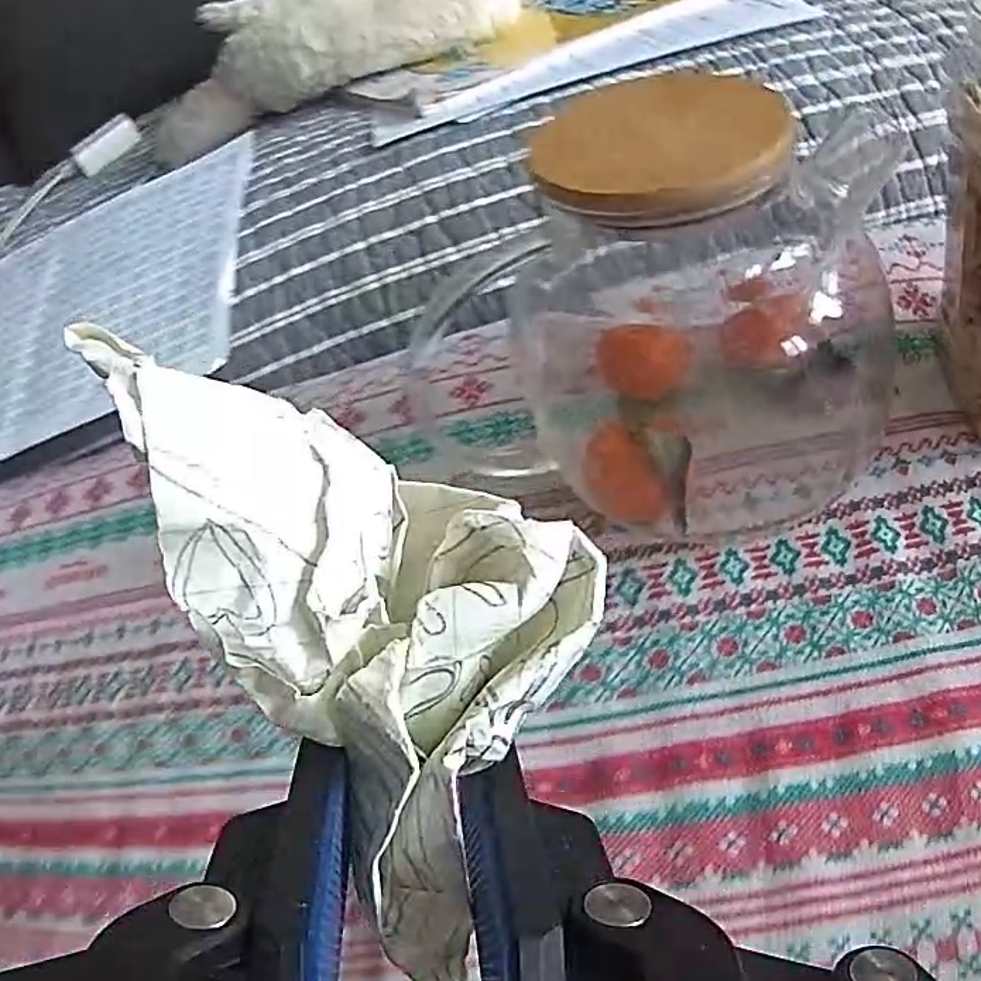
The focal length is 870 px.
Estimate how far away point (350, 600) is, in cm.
10.9
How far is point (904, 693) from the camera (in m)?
0.220
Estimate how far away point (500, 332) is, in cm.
39.1
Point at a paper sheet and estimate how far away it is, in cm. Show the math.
Pixel: (390, 620)
Edge pixels: (237, 676), (517, 508)
Apparent size = √((517 − 237)² + (676 − 508)²) = 327 px
Real size ≈ 4.3 cm
Distance = focal length × real size / apparent size = 870 × 4.3 / 327 = 11.4 cm
